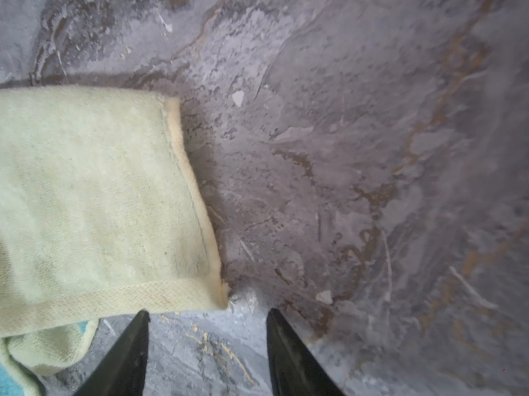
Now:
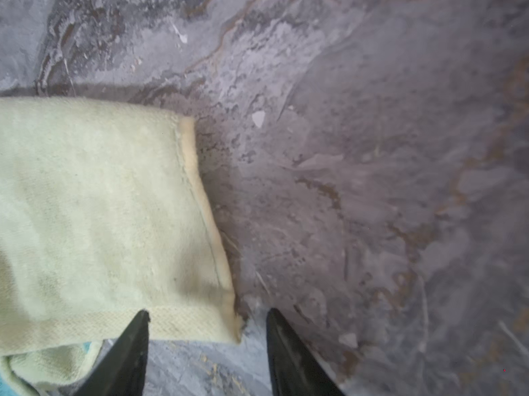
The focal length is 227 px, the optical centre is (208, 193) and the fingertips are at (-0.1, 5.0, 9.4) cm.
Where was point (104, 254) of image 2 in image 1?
[98, 234]
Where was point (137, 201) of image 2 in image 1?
[129, 180]
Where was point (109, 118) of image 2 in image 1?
[100, 102]
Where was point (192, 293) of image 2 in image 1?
[182, 265]
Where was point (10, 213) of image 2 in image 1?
[6, 201]
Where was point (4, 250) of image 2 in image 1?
out of view
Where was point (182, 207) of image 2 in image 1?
[170, 183]
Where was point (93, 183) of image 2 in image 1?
[86, 166]
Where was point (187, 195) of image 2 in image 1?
[174, 170]
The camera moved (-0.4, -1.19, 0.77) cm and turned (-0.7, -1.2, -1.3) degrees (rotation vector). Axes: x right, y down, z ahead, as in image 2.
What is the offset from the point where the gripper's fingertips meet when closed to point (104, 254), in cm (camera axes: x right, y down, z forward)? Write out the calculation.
Same point in image 1: (98, 234)
Lens distortion: small
With the camera's turn undone = (98, 234) rotated by (0.7, 1.2, 1.3) degrees = (103, 228)
Disparity in y = 228 - 254 = -26 px
Pixels from centre = 228 - 193 = 35 px
Depth = (focal length * move down - pixels from centre * move ahead) / disparity = (227 * (-1.19) - 35 * 0.77) / (-26) = (-270.13 - 26.95) / (-26) = -297.08 / (-26) = 11.4 cm
Right of the camera ≈ -5.2 cm
Down from the camera ≈ 2.9 cm
Offset = (right, down, depth) - fingertips = (-5.2, 2.9, 11.4) - (-0.1, 5.0, 9.4) = (-5.1, -2.1, 2.0) cm
If I closed now, would that point be between the fingertips? no
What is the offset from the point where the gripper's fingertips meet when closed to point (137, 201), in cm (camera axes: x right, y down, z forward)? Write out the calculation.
Same point in image 1: (129, 180)
Lens distortion: small
With the camera's turn undone = (129, 180) rotated by (0.7, 1.2, 1.3) degrees = (135, 176)
Disparity in y = 176 - 201 = -25 px
Pixels from centre = 176 - 193 = -17 px
Depth = (focal length * move down - pixels from centre * move ahead) / disparity = (227 * (-1.19) - (-17) * 0.77) / (-25) = (-270.13 - (-13.09)) / (-25) = -257.04 / (-25) = 10.3 cm
Right of the camera = (x - centre x) * depth / focal length = (137 - 208) * 10.3 / 227 = -3.2 cm
Down from the camera = (y - centre y) * depth / focal length = (201 - 193) * 10.3 / 227 = 0.4 cm
Offset = (right, down, depth) - fingertips = (-3.2, 0.4, 10.3) - (-0.1, 5.0, 9.4) = (-3.1, -4.6, 0.9) cm
If I closed now, would that point be between the fingertips? no
